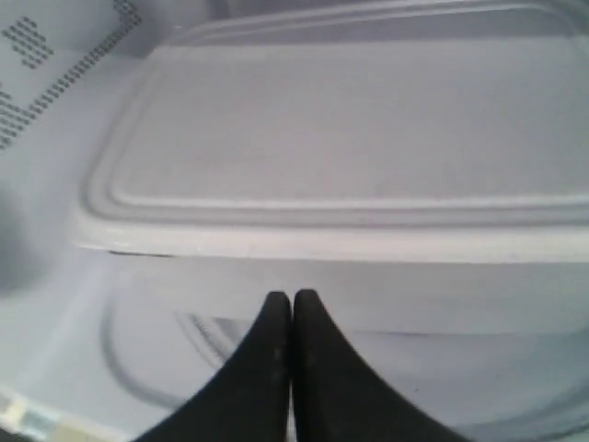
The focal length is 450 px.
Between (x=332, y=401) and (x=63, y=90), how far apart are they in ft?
0.727

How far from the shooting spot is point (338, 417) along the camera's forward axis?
64mm

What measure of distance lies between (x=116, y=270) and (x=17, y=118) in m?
0.084

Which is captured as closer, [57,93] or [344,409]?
[344,409]

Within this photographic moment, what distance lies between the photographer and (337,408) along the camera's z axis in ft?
0.220

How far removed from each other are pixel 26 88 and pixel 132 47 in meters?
0.076

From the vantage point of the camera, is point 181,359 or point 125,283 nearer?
point 181,359

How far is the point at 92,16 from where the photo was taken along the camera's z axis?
245mm

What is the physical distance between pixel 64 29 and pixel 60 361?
6.30 inches

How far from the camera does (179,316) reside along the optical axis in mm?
202

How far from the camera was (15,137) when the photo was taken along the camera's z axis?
210mm

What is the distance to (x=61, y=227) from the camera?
221 millimetres

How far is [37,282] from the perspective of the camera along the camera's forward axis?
203mm

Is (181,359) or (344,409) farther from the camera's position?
(181,359)

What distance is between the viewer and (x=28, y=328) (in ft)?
0.636

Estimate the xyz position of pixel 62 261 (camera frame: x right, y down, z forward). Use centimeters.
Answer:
(-10.9, 2.7, 21.5)

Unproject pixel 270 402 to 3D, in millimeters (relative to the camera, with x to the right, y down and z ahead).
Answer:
(-3, 30, 68)
